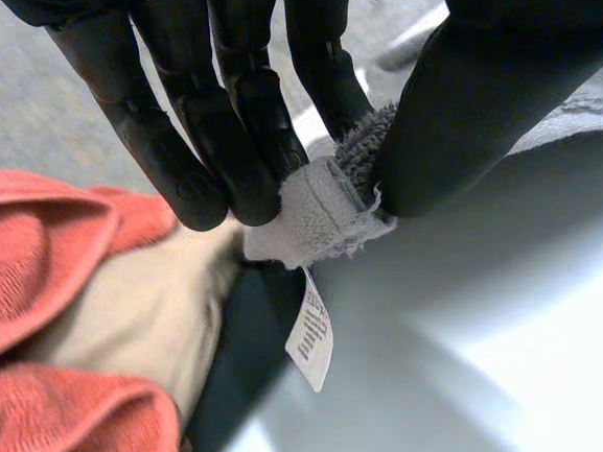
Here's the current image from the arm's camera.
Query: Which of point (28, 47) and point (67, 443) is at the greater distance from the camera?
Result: Point (28, 47)
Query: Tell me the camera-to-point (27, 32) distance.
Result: 512 mm
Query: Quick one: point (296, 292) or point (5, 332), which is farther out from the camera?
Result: Point (296, 292)
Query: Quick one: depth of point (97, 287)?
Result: 231 mm
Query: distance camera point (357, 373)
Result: 201 mm
